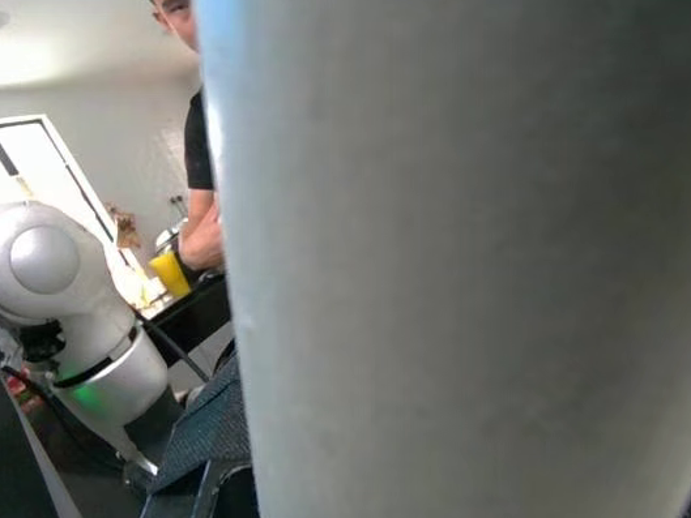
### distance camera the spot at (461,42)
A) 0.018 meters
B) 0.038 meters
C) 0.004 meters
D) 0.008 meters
B)

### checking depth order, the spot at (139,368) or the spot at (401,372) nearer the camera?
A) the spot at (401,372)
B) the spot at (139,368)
A)

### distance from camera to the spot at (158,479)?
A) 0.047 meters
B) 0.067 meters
B)

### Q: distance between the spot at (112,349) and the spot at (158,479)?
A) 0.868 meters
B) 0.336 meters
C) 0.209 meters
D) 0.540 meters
B)

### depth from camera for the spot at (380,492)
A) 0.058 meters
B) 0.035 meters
A)

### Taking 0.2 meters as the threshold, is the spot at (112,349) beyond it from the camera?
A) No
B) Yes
B)

